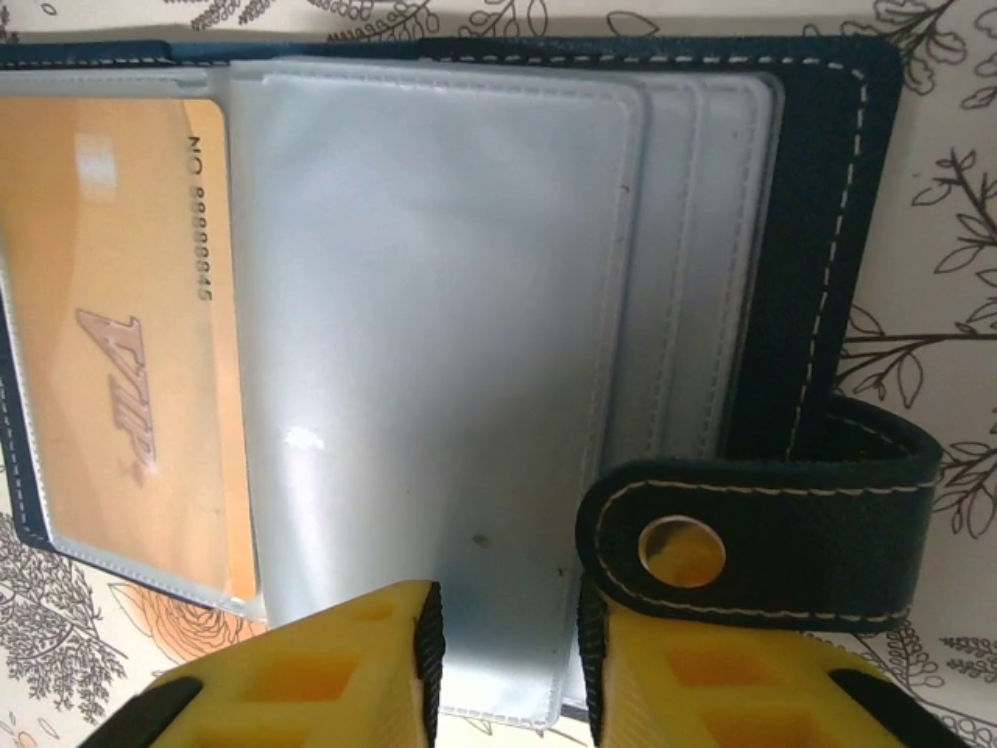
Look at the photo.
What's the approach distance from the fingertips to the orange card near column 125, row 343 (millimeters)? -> Around 30 mm
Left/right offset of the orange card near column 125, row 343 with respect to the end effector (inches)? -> Left by 2.7 in
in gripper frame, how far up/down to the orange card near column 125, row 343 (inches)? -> Up by 1.2 in
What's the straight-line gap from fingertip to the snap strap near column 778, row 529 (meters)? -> Around 0.046 m
